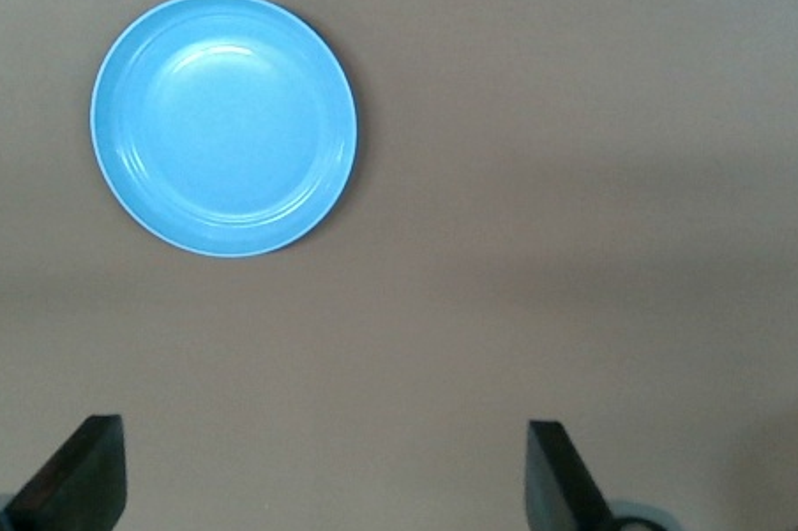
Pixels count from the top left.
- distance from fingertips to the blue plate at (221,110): 39 centimeters
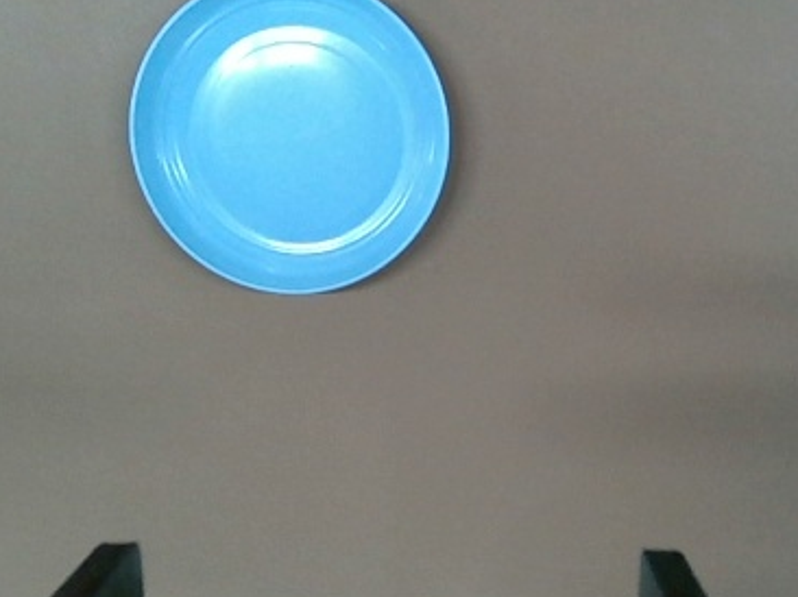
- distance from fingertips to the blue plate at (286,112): 41 centimeters
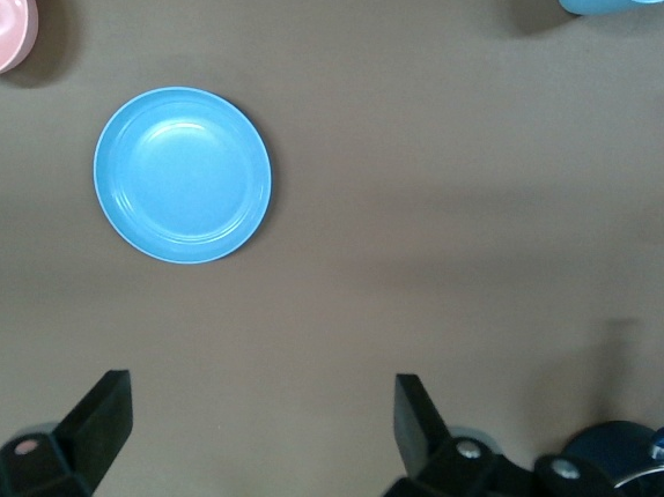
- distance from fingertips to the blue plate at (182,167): 38 centimeters
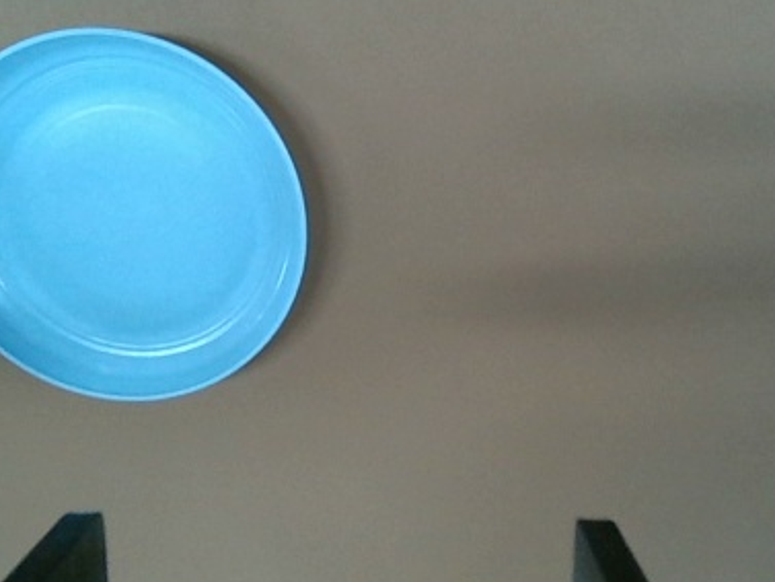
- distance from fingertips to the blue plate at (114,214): 30 centimeters
